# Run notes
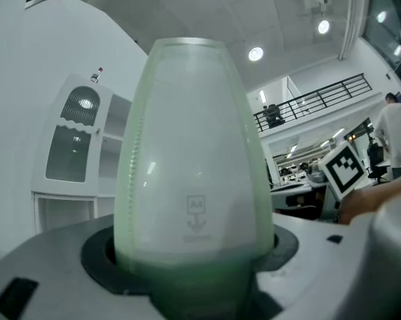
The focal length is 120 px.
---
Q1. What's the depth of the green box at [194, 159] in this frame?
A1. Estimated at 2.7 inches.

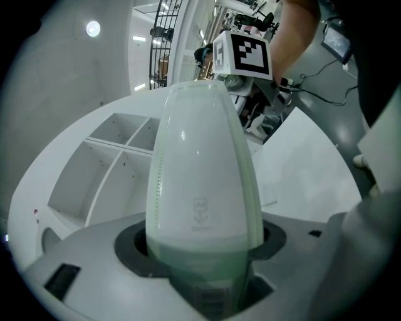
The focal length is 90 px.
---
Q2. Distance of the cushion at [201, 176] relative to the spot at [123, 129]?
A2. 33.4 inches or so.

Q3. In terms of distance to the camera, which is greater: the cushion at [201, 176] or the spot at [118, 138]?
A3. The spot at [118, 138], it's more distant.

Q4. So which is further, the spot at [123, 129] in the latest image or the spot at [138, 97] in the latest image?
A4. The spot at [138, 97] in the latest image, by depth.

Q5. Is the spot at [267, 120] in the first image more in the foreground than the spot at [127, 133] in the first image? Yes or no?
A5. no

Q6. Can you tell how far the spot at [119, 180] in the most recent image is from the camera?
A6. Its depth is about 13.7 inches.

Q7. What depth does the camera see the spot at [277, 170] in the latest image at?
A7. The camera is 19.4 inches from the spot at [277, 170] in the latest image.

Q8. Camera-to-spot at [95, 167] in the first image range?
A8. Looks like 17.7 inches.

